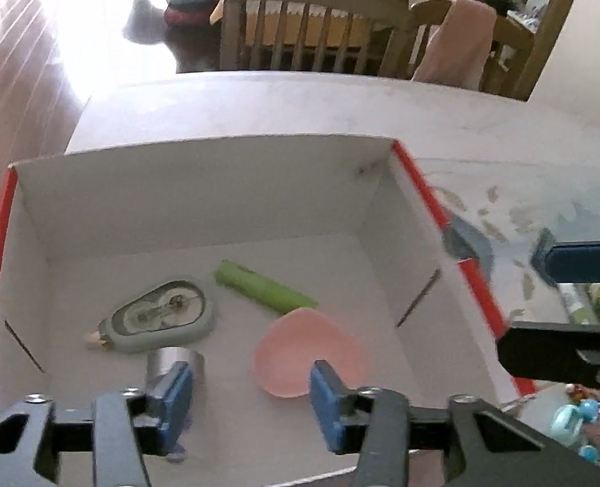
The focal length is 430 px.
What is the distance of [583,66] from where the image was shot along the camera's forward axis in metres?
1.05

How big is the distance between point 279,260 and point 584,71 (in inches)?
50.35

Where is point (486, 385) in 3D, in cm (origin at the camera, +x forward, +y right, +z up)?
(23.2, 11.4, -8.2)

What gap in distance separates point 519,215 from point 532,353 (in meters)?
0.41

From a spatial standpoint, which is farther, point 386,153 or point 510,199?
point 510,199

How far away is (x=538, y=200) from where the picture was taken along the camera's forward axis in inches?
19.85

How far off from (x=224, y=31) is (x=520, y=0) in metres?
3.08

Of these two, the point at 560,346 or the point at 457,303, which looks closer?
the point at 560,346

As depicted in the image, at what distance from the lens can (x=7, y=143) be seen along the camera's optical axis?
1.45 meters

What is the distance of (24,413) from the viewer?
77 millimetres

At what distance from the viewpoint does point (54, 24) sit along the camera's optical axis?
2209mm

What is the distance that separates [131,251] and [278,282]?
120 mm

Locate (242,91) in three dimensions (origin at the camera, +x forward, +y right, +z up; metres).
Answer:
(0.521, -0.069, 0.194)

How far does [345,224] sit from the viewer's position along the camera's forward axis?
0.38 meters

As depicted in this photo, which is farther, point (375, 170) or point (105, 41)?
point (105, 41)

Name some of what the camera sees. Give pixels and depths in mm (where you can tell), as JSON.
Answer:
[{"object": "green tube", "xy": [265, 285], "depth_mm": 321}, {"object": "red-edged cardboard box", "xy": [423, 199], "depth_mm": 289}, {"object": "silver-capped jar", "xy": [171, 357]}, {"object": "grey correction-tape dispenser", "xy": [165, 314], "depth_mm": 289}, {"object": "pink heart-shaped dish", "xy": [308, 357]}]

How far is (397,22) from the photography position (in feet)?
3.02

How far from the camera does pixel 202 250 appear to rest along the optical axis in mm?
347
